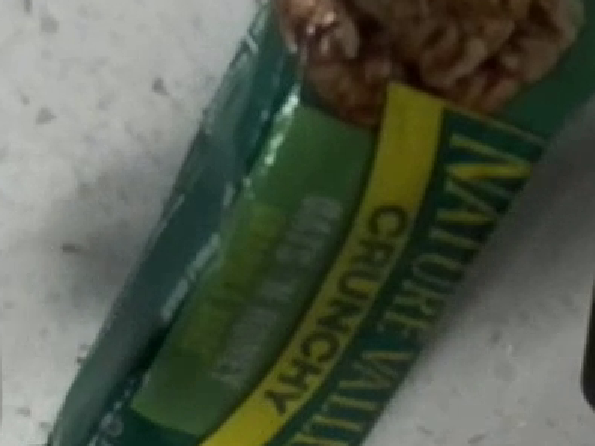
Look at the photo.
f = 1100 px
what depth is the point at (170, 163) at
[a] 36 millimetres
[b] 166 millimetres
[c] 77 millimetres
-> [b]
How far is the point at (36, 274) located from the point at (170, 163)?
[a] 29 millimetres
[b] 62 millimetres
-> [a]
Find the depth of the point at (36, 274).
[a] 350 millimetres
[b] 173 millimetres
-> [b]
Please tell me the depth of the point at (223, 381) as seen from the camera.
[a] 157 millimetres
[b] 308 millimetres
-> [a]
